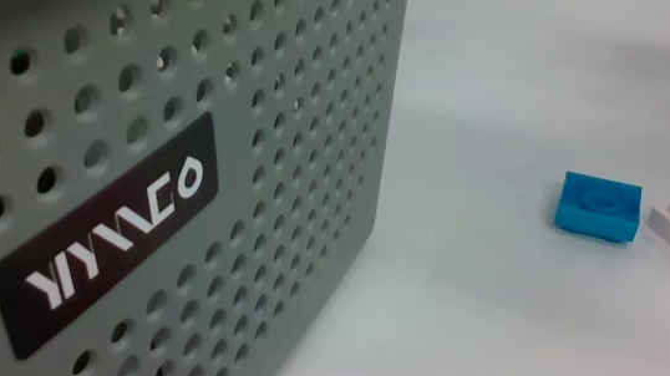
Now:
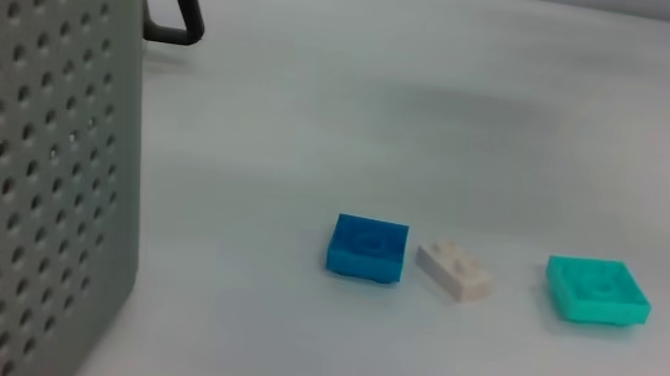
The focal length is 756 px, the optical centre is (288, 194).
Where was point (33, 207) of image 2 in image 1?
[323, 145]
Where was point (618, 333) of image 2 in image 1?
out of view
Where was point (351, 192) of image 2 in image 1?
[571, 151]
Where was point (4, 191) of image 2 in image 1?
[311, 127]
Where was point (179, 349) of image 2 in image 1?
[418, 288]
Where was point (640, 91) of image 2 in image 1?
out of view
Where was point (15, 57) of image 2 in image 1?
[333, 7]
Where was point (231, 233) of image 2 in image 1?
[453, 185]
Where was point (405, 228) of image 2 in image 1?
[638, 188]
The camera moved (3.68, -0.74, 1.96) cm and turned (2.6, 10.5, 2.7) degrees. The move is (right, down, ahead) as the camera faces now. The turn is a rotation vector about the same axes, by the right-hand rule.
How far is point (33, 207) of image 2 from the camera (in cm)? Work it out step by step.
Same point in image 1: (323, 145)
Lens distortion: small
Corrected for the turn = (323, 145) rotated by (-2.6, -10.5, -2.7) degrees = (182, 181)
Shift in x = 182 − 33 = 149 px
Pixels from centre = 182 − 288 = -106 px
Depth = (focal length × move right − pixels from centre × move ahead) / shift = (756 × 3.68 − (-106) × 1.96) / 149 = (2782.08 − (-207.76)) / 149 = 2989.84 / 149 = 20.1 cm
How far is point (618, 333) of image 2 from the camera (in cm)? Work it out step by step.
Same point in image 1: out of view, so can't triangulate
Depth by eye ≈ 30.0 cm
